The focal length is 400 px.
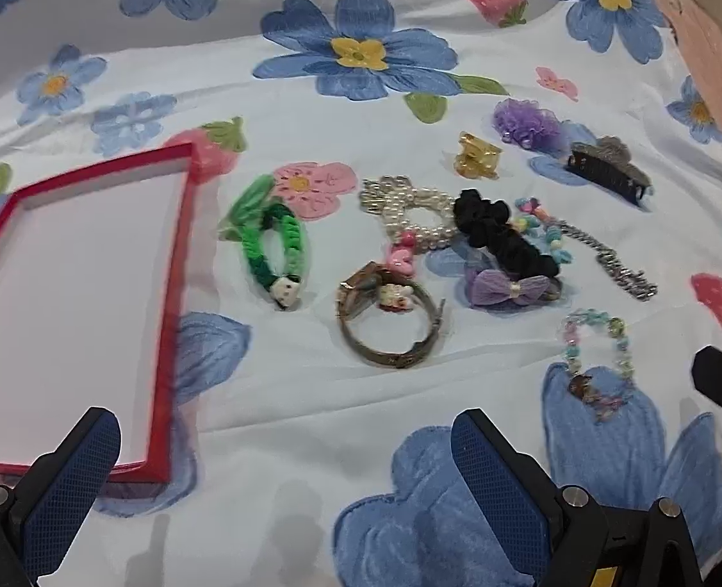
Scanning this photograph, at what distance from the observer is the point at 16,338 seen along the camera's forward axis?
201 mm

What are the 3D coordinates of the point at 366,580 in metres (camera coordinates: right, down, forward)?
(0.008, 0.114, 0.129)

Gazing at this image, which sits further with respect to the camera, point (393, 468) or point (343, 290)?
point (343, 290)

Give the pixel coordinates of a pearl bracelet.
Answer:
(407, 212)

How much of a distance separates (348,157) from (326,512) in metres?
0.28

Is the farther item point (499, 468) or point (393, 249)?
point (393, 249)

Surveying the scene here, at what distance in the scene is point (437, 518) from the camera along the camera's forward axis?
150 mm

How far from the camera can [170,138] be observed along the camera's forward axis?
0.36 meters

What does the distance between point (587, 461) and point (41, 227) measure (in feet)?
1.48

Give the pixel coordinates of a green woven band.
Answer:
(268, 250)

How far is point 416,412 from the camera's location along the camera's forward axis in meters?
0.18

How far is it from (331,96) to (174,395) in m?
0.35

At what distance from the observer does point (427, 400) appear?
0.18 meters

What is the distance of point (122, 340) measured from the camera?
20.9 cm

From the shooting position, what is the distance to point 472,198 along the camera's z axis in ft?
0.84

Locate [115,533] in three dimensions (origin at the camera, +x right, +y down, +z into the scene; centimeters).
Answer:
(-10.3, 10.8, 12.6)

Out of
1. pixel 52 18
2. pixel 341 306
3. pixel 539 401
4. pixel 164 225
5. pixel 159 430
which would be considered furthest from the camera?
pixel 52 18

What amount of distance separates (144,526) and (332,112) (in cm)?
38.5

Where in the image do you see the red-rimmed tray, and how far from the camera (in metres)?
(61,314), 0.218 metres

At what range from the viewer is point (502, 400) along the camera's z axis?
0.598ft
